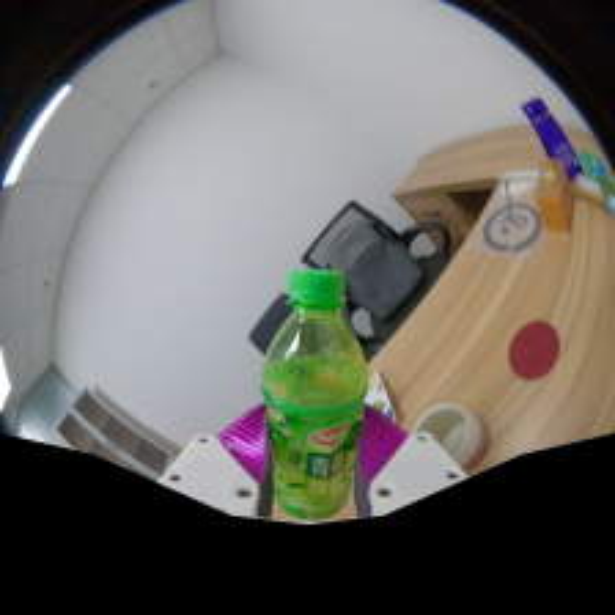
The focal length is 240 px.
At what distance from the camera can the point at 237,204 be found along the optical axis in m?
1.372

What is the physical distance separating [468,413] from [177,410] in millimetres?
2260

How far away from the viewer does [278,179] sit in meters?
1.355

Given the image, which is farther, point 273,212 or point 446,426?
point 273,212

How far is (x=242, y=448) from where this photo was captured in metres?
0.086

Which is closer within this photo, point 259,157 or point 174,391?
point 259,157

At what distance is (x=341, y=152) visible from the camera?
4.378ft

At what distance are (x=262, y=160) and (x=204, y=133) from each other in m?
0.491

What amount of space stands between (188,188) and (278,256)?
30.96 inches

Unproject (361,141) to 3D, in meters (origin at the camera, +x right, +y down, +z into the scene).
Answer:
(0.353, -1.120, 1.318)

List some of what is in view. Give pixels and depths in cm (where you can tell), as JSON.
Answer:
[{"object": "dark red round mat", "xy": [534, 347]}, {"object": "small white cup", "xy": [440, 429], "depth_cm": 23.5}, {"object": "green plastic bottle", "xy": [314, 399], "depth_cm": 9.2}, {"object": "black office chair", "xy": [366, 262], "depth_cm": 100.2}, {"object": "curved wooden table", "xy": [509, 289], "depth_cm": 28.8}]

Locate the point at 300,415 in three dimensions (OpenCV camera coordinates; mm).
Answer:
(-4, 46, 93)

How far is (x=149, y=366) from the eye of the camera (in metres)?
1.629

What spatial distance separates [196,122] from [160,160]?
1.203 feet

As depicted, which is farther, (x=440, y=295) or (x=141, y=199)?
(x=141, y=199)

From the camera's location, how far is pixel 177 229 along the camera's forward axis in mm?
1361

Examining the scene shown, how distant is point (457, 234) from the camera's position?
92.7 cm

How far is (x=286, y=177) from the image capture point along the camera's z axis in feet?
4.444
